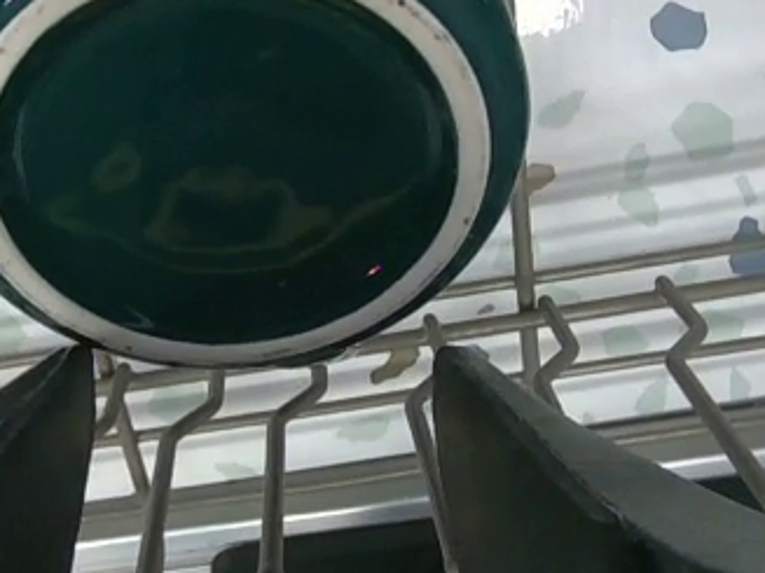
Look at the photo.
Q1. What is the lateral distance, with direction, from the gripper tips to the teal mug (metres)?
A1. In the left-right direction, the teal mug is displaced from the claw by 0.005m to the left.

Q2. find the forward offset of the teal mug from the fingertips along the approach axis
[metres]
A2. Moving straight along its axis, the tool tip reaches the level of the teal mug after 0.007m.

